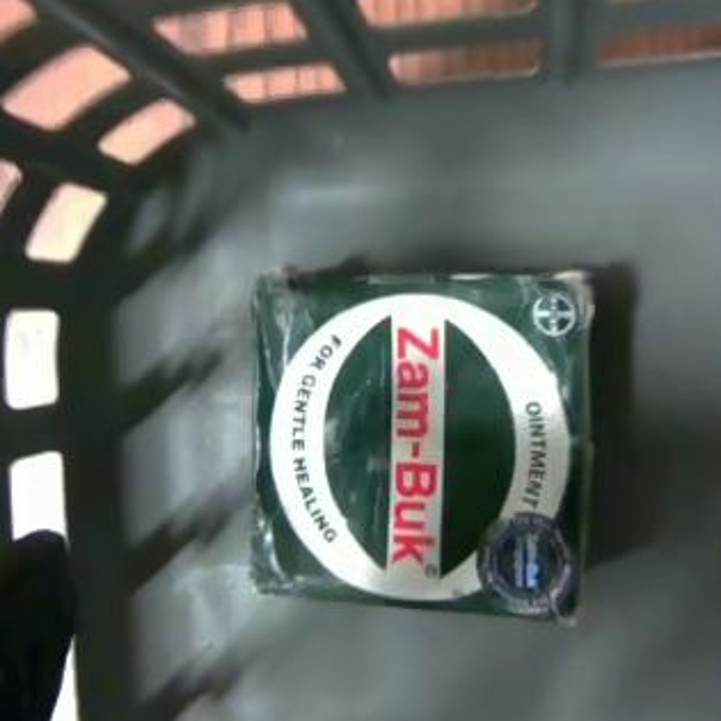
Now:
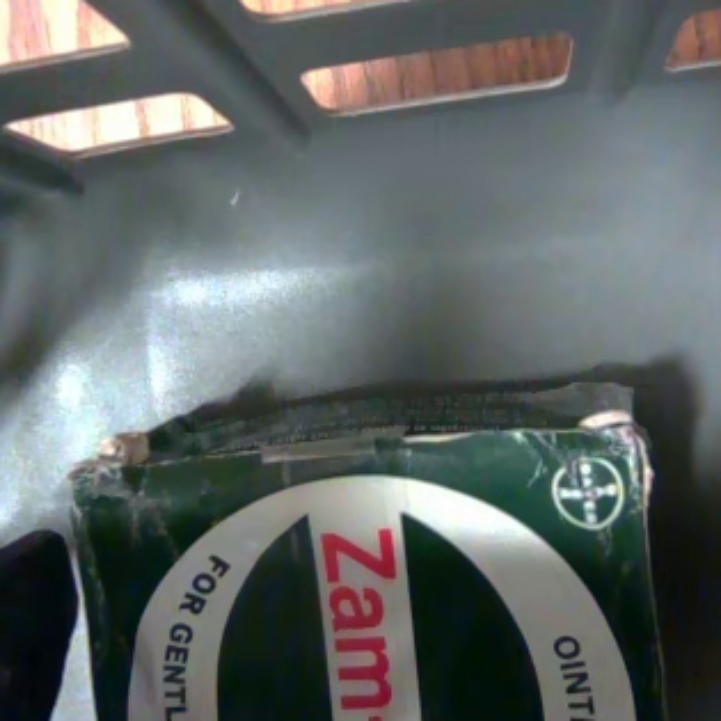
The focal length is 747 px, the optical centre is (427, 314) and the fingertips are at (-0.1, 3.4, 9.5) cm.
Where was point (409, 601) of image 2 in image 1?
[444, 373]
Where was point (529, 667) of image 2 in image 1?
[510, 419]
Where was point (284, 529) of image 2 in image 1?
[376, 323]
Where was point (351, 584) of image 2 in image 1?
[411, 360]
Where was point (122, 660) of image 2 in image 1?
[272, 393]
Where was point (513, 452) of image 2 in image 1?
[514, 288]
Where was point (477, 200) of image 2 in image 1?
[488, 146]
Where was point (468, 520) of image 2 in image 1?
[483, 327]
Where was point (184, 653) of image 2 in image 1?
[308, 393]
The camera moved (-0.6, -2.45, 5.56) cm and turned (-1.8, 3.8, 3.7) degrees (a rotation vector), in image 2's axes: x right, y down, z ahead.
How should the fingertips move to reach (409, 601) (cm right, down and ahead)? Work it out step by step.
Match in image 1: (444, 373)
Lens distortion: small
With the camera's turn undone = (444, 373) rotated by (1.8, -3.8, -3.7) degrees = (397, 350)
Shift in y = 350 - 601 = -251 px
Pixels from centre = 350 - 314 = 36 px
Depth = (focal length * move down - pixels from centre * move ahead) / shift = (747 * (-2.45) - 36 * 5.56) / (-251) = (-1830.15 - 200.16) / (-251) = -2030.31 / (-251) = 8.1 cm
Right of the camera = (x - centre x) * depth / focal length = (409 - 427) * 8.1 / 747 = -0.2 cm
Down from the camera = (y - centre y) * depth / focal length = (601 - 314) * 8.1 / 747 = 3.1 cm
Offset = (right, down, depth) - fingertips = (-0.2, 3.1, 8.1) - (-0.1, 3.4, 9.5) = (-0.1, -0.3, -1.4) cm
Between the fingers? yes
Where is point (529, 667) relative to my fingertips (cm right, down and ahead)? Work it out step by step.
Match in image 1: (510, 419)
Lens distortion: small
With the camera's turn undone = (510, 419) rotated by (1.8, -3.8, -3.7) degrees = (466, 391)
Shift in y = 391 - 667 = -276 px
Pixels from centre = 391 - 314 = 77 px
Depth = (focal length * move down - pixels from centre * move ahead) / shift = (747 * (-2.45) - 77 * 5.56) / (-276) = (-1830.15 - 428.12) / (-276) = -2258.27 / (-276) = 8.2 cm
Right of the camera = (x - centre x) * depth / focal length = (529 - 427) * 8.2 / 747 = 1.1 cm
Down from the camera = (y - centre y) * depth / focal length = (667 - 314) * 8.2 / 747 = 3.9 cm
Offset = (right, down, depth) - fingertips = (1.1, 3.9, 8.2) - (-0.1, 3.4, 9.5) = (1.2, 0.5, -1.3) cm
Between the fingers? yes
